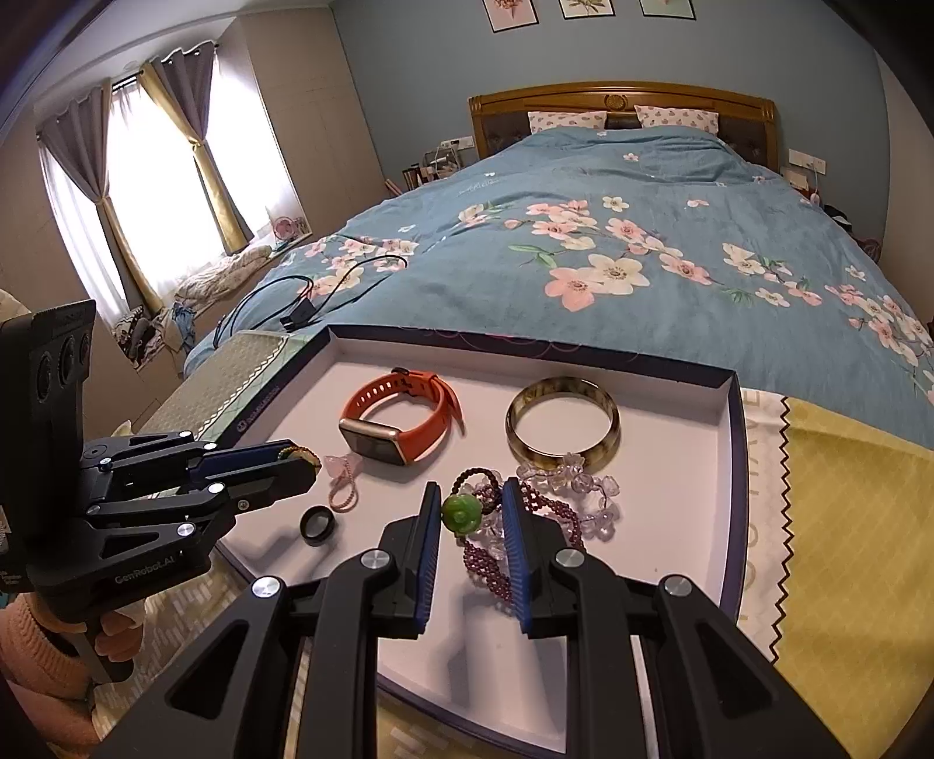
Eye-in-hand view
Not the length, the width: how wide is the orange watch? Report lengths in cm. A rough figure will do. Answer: 7 cm
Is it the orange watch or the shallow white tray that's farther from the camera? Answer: the orange watch
